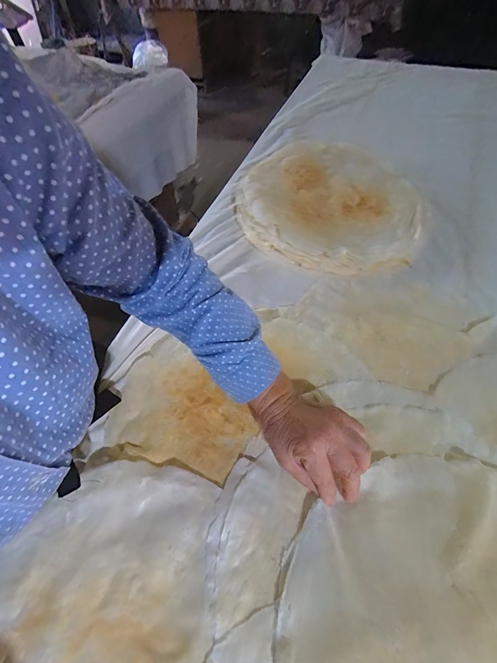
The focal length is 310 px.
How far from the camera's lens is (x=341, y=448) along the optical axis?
1.022ft

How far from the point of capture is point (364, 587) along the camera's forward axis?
283 millimetres

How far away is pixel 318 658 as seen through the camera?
0.857 ft

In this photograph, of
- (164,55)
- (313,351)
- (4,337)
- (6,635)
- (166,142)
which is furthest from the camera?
(164,55)

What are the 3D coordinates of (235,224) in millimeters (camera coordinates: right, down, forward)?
(-26, -224, 636)

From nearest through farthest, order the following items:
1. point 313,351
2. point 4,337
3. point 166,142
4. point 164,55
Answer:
point 4,337, point 313,351, point 166,142, point 164,55

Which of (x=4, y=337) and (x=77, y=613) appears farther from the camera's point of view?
(x=77, y=613)

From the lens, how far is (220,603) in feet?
0.948

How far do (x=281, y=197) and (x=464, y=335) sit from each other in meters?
0.416

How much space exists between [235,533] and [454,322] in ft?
1.471

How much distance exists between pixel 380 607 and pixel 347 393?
8.48 inches

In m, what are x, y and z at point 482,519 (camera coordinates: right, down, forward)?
(0.241, 0.195, 0.316)

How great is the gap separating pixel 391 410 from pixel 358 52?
1.949 meters

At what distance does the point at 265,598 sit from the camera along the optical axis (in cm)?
29.3

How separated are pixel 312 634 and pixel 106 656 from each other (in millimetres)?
190

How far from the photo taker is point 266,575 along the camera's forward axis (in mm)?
303

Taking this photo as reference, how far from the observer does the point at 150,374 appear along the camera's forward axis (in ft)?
1.456

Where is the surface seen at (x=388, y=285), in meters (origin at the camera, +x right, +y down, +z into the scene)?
(0.250, -0.081, 0.545)

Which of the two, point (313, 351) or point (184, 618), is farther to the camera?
point (313, 351)

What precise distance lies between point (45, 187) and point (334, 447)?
0.318 m

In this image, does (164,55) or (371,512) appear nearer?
(371,512)

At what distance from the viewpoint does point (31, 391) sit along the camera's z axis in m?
0.200

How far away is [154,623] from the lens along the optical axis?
29.1 cm
